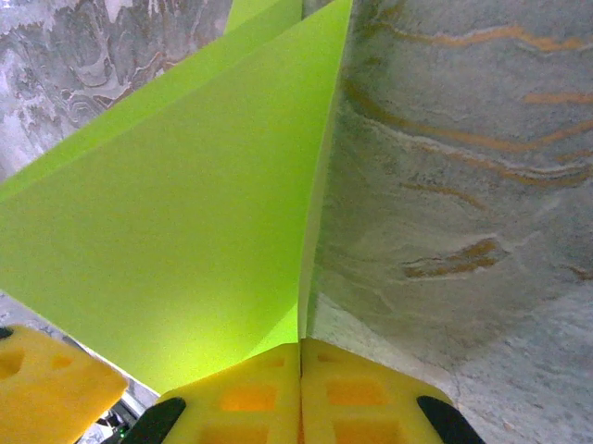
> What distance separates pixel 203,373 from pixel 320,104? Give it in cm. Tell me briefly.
The actual distance between pixel 203,373 and pixel 320,104 is close to 7 centimeters.
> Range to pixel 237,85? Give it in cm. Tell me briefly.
Pixel 237,85 appears at a camera distance of 7 centimeters.
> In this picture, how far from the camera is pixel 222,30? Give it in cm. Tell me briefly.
Measured from the camera, pixel 222,30 is 10 centimeters away.
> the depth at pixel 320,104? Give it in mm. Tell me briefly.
Relative to the camera, pixel 320,104 sits at a depth of 79 millimeters.
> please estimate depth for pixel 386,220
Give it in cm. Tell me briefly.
The depth of pixel 386,220 is 9 centimeters.
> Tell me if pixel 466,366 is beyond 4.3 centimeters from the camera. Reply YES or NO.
YES.
